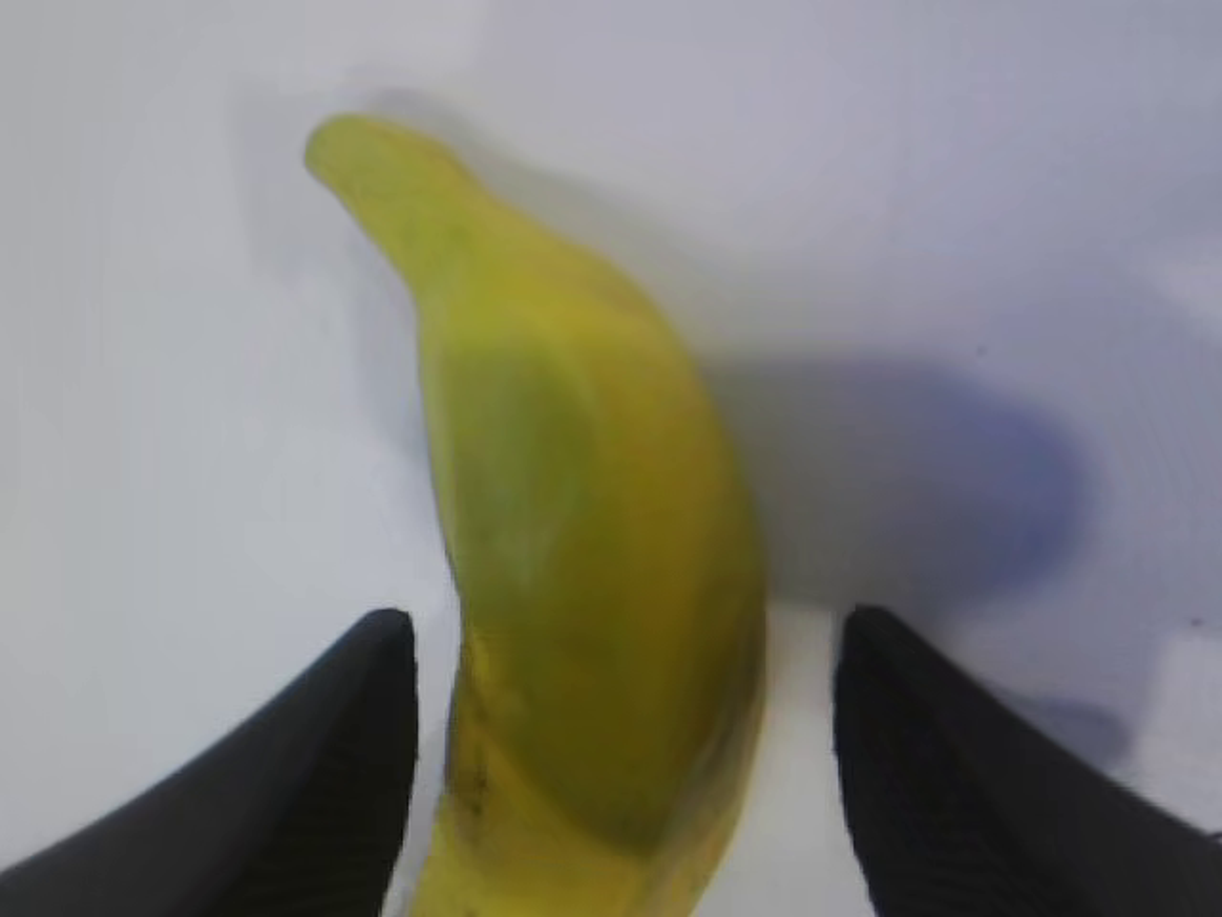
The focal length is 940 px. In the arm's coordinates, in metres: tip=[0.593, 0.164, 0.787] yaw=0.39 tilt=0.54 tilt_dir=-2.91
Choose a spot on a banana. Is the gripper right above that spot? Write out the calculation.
Banana: pixel (573, 574)
Spot straight below the gripper: (630, 674)
Error right in the picture ≈ 0.002 m
Error up in the picture ≈ 0.022 m
Picture right, in the arm's axes = (cos(yaw), sin(yaw)) = (cos(0.39), sin(0.39)) = (0.925, 0.380)
Picture up, in the arm's axes = (-sin(yaw), cos(yaw)) = (-0.380, 0.925)
Move = error right × picture right + error up × picture up = 0.002 × (0.925, 0.380) + 0.022 × (-0.380, 0.925) = (-0.007, 0.021) m
Target = tip + move = (0.593, 0.164) + (-0.007, 0.021) = (0.586, 0.185) m
Length of the move = √((-0.007)² + 0.021²) = 0.022 m
Lined up (within 0.02 m)? 0.022 ≥ 0.02, so no
